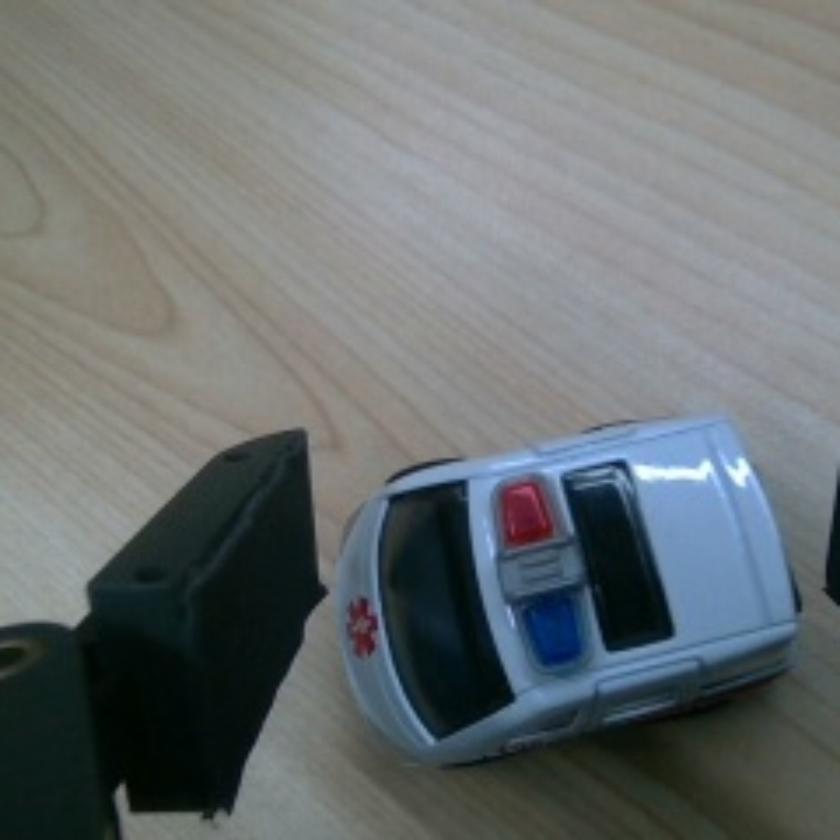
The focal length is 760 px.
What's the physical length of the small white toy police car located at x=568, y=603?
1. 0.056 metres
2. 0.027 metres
1
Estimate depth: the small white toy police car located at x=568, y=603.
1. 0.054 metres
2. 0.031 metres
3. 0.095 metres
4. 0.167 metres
3
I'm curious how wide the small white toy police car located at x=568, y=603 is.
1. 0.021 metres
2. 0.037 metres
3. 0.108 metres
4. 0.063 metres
2
